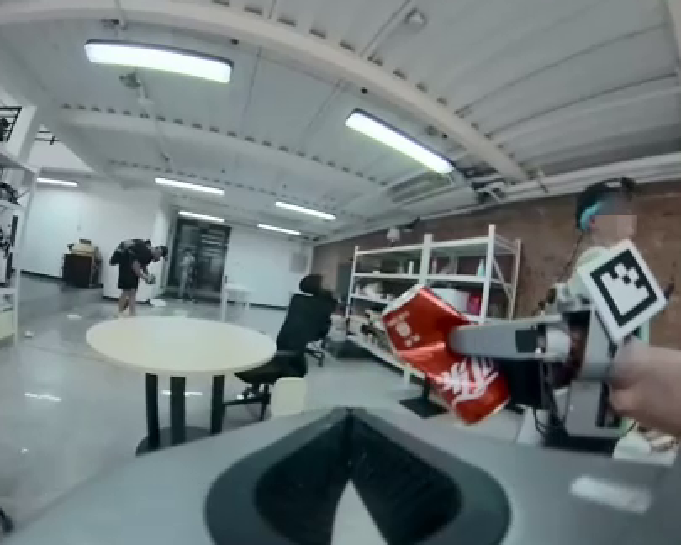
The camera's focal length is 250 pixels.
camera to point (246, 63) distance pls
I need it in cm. 168.1 centimetres
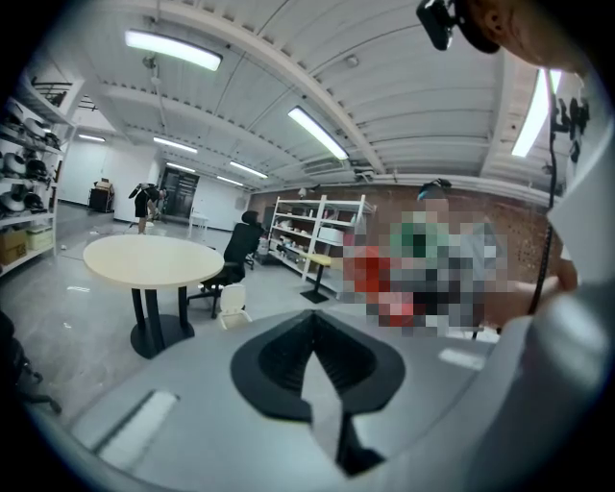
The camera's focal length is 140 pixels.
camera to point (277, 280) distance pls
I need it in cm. 274.4 centimetres
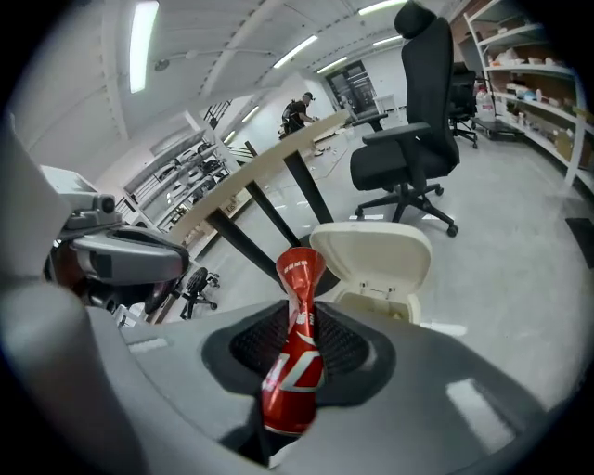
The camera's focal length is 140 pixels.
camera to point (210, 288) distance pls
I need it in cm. 141.4 centimetres
